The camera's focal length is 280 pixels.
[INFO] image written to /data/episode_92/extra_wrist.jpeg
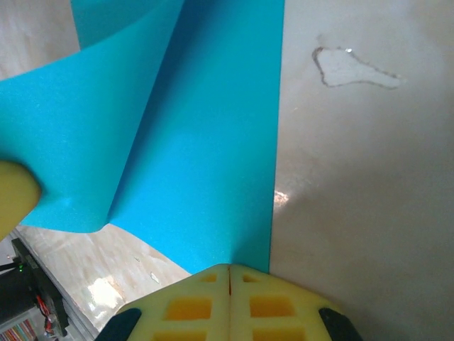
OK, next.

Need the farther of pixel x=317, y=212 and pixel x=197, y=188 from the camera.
pixel x=197, y=188
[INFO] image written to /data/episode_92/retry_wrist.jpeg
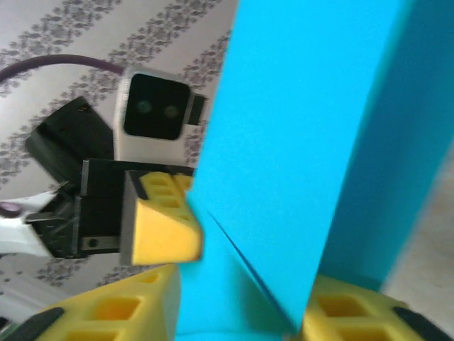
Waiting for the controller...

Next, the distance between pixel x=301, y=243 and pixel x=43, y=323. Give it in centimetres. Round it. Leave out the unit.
6
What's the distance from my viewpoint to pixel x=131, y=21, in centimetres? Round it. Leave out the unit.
66
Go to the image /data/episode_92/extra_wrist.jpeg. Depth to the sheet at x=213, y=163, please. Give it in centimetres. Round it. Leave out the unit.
8
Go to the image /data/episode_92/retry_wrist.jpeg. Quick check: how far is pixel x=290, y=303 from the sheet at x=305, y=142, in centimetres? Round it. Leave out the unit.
4
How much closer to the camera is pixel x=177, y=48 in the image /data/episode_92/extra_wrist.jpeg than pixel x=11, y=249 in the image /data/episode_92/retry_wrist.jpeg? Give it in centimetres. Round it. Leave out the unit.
23
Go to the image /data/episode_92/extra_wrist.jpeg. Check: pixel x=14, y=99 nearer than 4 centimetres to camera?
No.
